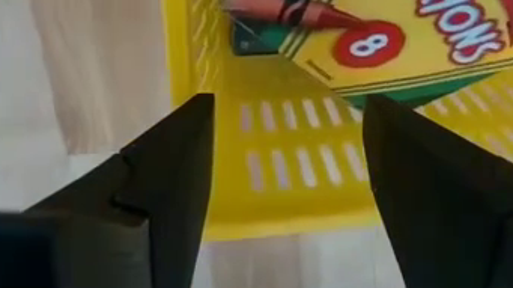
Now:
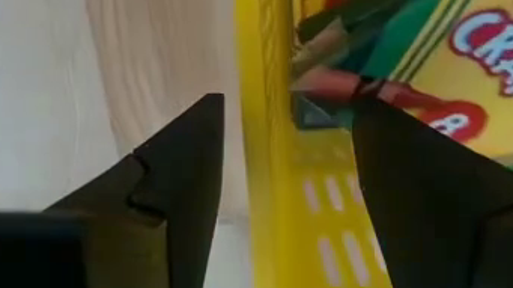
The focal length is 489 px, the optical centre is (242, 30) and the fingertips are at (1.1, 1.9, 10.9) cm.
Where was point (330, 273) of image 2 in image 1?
[255, 181]
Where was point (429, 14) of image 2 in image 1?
out of view
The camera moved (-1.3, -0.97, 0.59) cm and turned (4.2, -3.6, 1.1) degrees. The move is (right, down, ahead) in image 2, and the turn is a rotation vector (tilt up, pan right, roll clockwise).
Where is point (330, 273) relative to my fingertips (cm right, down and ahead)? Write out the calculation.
Match in image 1: (255, 181)
Lens distortion: small
With the camera's turn undone = (255, 181) rotated by (-4.2, 3.6, -1.1) degrees = (290, 221)
Parallax in y = 221 - 273 = -52 px
Pixels from centre = 221 - 30 = 191 px
Depth = (focal length × move down - pixels from centre × move ahead) / parallax = (489 × (-0.97) - 191 × 0.59) / (-52) = (-474.33 - 112.69) / (-52) = -587.02 / (-52) = 11.3 cm
Right of the camera = (x - centre x) × depth / focal length = (330 - 242) × 11.3 / 489 = 2.0 cm
Down from the camera = (y - centre y) × depth / focal length = (273 - 30) × 11.3 / 489 = 5.6 cm
Offset = (right, down, depth) - fingertips = (2.0, 5.6, 11.3) - (1.1, 1.9, 10.9) = (0.9, 3.7, 0.4) cm
Is that point where the fingertips would close? no
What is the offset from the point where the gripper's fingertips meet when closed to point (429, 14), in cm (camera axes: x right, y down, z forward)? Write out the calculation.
Match in image 1: out of view, so can't triangulate
Estimated depth ≈ 9.8 cm
Right of the camera = (x - centre x) × depth / focal length = (429 - 242) × 9.8 / 489 = 3.7 cm
Down from the camera = (y - centre y) × depth / focal length = (14 - 30) × 9.8 / 489 = -0.3 cm
Offset = (right, down, depth) - fingertips = (3.7, -0.3, 9.8) - (1.1, 1.9, 10.9) = (2.6, -2.2, -1.1) cm
Is that point where the fingertips would close? no
